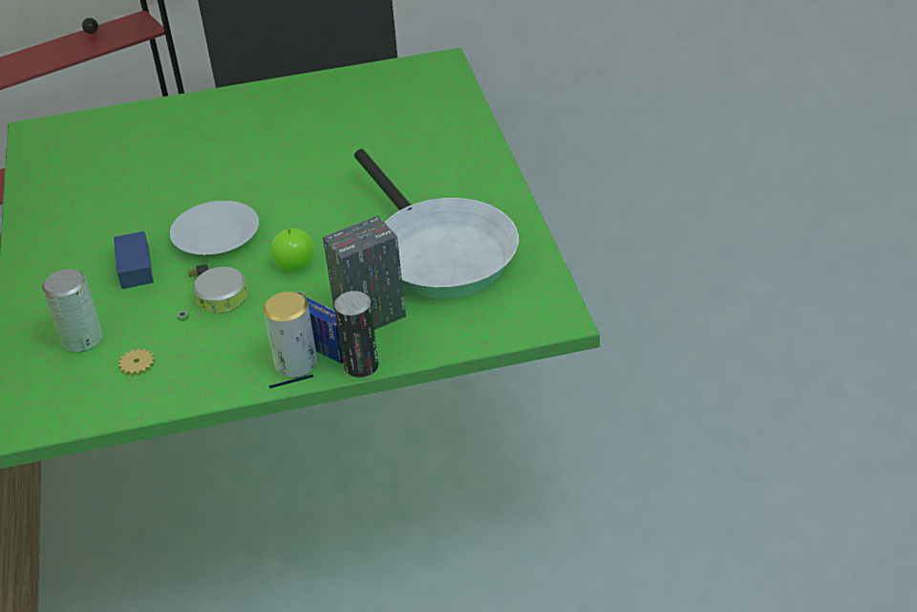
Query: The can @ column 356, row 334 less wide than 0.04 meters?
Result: No.
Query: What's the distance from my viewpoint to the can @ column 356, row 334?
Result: Around 1.9 meters.
